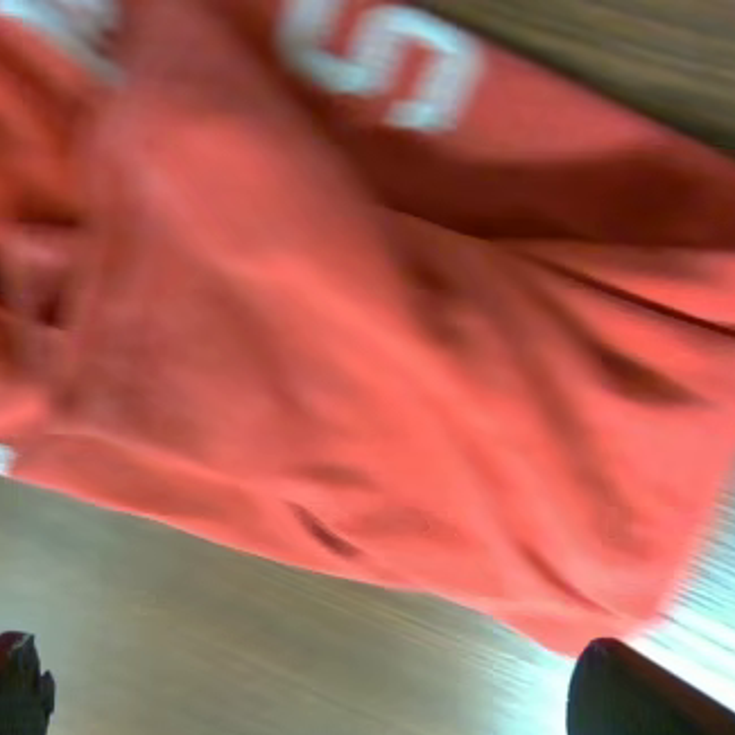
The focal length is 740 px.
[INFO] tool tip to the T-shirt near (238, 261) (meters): 0.13
